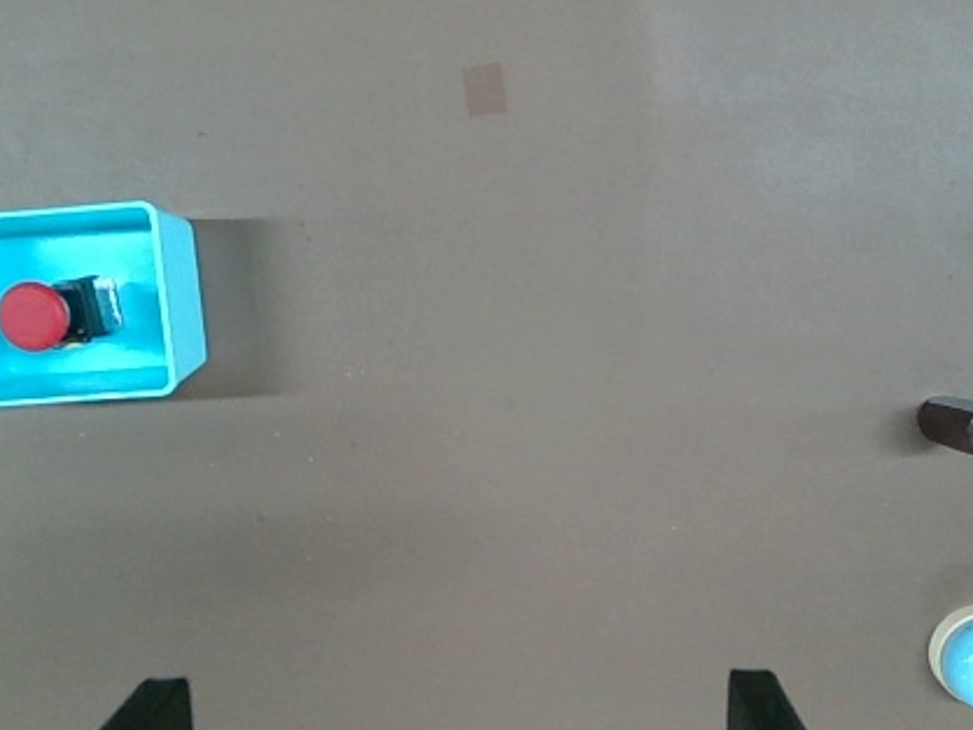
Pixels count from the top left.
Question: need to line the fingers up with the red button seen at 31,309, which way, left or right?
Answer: left

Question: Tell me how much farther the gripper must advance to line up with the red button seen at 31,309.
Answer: 33.0 centimeters

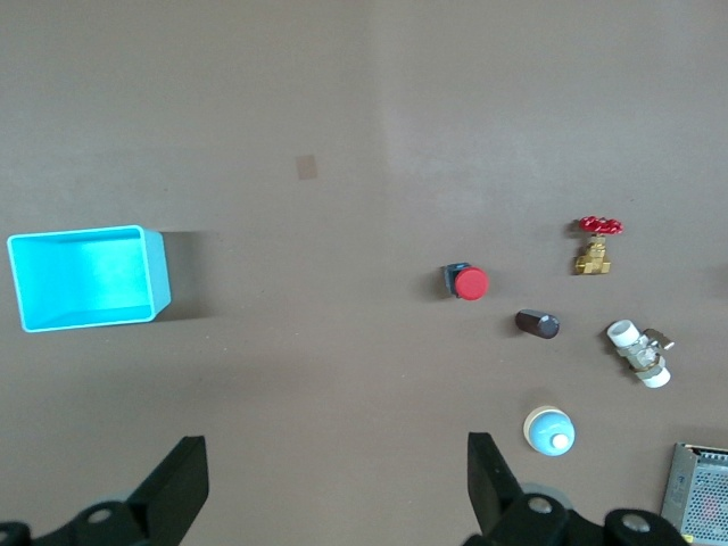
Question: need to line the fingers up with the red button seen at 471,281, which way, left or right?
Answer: right

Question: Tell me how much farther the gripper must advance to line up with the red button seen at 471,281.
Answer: 34.7 centimeters

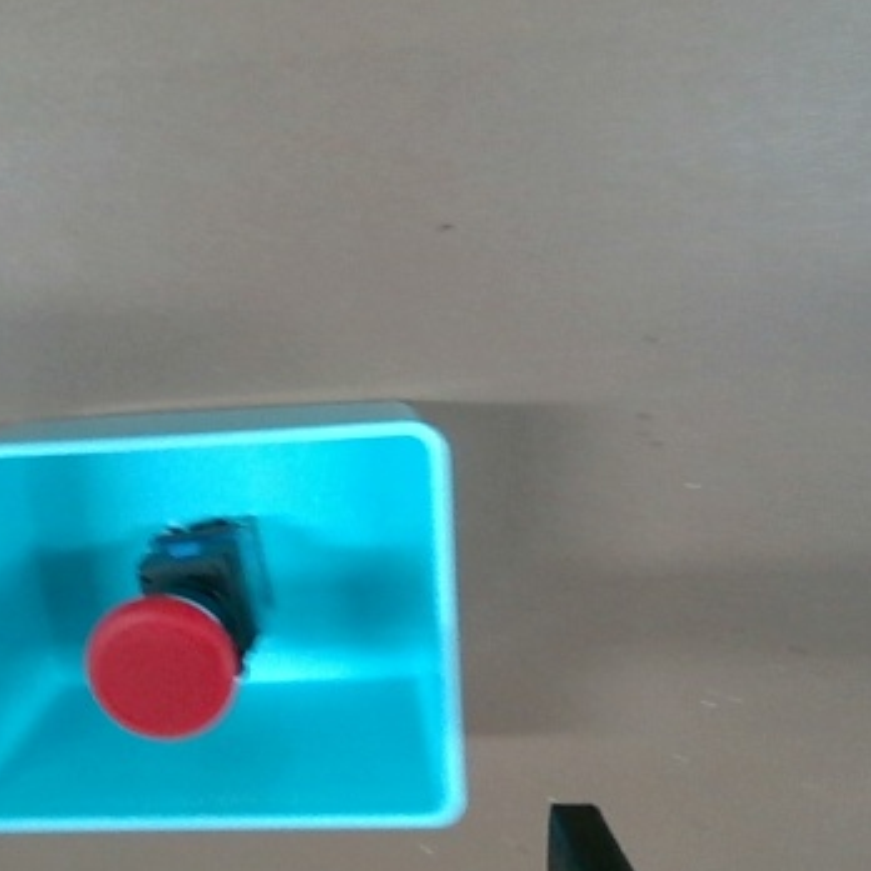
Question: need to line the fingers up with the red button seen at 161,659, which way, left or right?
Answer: left

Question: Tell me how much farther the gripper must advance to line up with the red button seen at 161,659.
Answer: 7.3 centimeters

